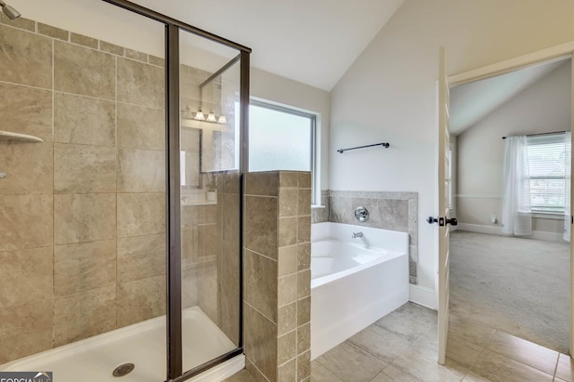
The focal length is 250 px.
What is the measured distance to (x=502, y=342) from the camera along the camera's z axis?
1.75 meters

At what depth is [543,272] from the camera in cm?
311

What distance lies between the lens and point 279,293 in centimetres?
130

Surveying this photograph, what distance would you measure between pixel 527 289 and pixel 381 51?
9.87ft

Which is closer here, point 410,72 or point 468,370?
point 468,370

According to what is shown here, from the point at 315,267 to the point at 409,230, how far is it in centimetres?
102

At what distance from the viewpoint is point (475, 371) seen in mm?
1475

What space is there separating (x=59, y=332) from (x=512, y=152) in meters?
7.16

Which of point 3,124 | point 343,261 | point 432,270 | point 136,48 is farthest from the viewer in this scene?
point 343,261

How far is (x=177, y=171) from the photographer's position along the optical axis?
1351mm

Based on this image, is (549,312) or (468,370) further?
(549,312)

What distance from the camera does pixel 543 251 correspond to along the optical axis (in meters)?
4.02

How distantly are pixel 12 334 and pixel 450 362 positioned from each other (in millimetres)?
2708

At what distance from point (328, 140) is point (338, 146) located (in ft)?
0.61

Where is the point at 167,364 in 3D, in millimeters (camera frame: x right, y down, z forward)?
(-647, 943, 1343)

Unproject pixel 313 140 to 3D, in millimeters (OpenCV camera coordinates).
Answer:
(343, -645, 3189)

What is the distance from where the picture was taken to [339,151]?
9.99ft

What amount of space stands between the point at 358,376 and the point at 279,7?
2769mm

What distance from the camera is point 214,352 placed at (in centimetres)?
155

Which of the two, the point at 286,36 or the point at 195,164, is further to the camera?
the point at 286,36

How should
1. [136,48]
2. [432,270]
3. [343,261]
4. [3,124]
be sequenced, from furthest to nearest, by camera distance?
1. [343,261]
2. [432,270]
3. [136,48]
4. [3,124]

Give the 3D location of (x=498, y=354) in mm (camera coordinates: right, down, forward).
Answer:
(1415, 1094, 1623)

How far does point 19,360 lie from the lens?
1.51 meters
